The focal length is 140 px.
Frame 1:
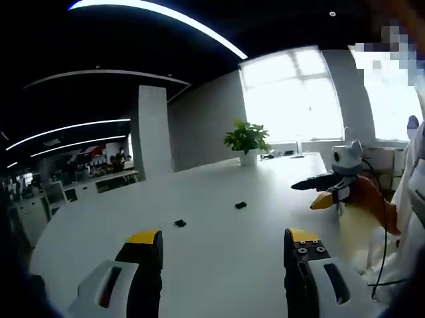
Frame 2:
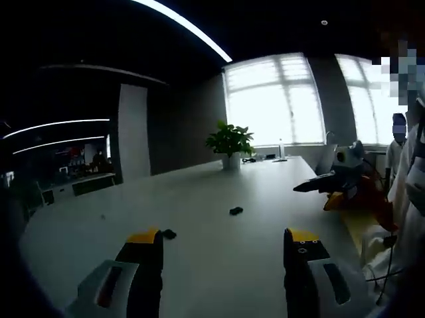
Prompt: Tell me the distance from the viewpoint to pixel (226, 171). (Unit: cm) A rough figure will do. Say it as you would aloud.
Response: Ninety-five centimetres

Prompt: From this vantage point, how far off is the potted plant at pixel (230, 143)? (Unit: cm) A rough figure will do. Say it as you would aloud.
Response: One hundred one centimetres

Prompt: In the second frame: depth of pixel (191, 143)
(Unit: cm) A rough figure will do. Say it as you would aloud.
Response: Two hundred ninety-two centimetres

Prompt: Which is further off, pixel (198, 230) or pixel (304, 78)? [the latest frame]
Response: Pixel (304, 78)

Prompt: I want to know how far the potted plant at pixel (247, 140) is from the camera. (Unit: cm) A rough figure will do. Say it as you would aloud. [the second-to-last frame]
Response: One hundred three centimetres

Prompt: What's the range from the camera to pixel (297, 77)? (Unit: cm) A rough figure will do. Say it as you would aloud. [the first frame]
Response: One hundred seventy-nine centimetres

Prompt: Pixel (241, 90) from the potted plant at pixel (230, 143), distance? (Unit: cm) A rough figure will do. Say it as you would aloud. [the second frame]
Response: One hundred ninety-two centimetres

